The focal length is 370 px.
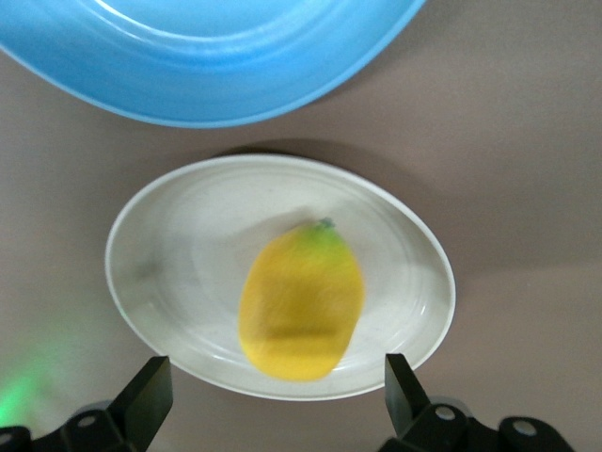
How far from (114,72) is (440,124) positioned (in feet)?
0.447

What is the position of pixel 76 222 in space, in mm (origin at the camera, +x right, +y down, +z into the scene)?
(-139, -3, 221)

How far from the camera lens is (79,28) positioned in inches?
5.44

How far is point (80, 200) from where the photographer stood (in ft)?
0.687

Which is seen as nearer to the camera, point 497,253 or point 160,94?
point 160,94

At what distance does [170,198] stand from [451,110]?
0.136 m

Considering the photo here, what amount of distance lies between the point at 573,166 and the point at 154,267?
8.79 inches

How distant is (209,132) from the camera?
17.3 cm

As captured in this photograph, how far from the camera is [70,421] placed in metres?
0.103

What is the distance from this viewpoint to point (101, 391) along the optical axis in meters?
0.352

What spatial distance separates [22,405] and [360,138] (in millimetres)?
468

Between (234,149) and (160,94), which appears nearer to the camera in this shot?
(160,94)

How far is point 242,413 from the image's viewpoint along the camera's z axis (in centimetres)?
34.4

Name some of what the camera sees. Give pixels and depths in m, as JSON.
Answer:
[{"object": "lemon", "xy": [301, 305], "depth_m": 0.172}]

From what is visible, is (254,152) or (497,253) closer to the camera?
(254,152)

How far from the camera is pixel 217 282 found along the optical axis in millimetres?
226

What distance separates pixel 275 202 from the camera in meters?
0.181

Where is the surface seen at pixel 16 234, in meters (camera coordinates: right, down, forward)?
(-0.186, 0.004, 0.234)
